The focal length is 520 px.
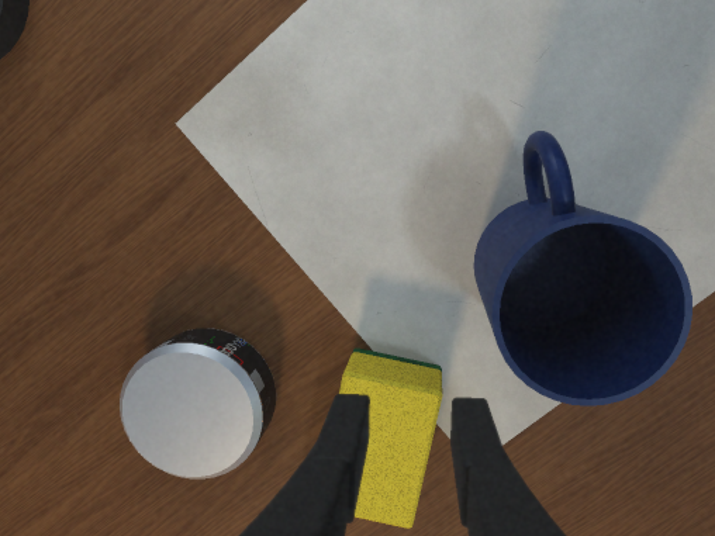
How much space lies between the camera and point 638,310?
0.789 feet

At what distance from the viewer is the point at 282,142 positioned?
0.31 metres

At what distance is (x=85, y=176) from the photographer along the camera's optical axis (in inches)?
13.06

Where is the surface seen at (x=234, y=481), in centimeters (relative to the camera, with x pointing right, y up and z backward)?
(-7.9, -14.1, -36.0)

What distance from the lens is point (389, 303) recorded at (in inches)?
12.55

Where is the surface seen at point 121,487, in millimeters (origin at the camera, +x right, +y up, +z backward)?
(-155, -146, -373)

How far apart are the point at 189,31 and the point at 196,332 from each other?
177 millimetres

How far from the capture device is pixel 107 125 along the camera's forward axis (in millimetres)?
323

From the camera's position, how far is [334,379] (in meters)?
0.34

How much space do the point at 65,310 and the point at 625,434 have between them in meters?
0.36

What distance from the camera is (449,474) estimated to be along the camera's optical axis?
337 mm

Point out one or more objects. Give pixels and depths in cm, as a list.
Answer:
- sponge (394, 431): 29.2 cm
- mug (579, 290): 29.6 cm
- can (197, 403): 31.2 cm

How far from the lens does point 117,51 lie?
0.31 meters

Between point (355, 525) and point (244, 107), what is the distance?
0.907 ft

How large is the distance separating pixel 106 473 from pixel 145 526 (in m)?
0.04
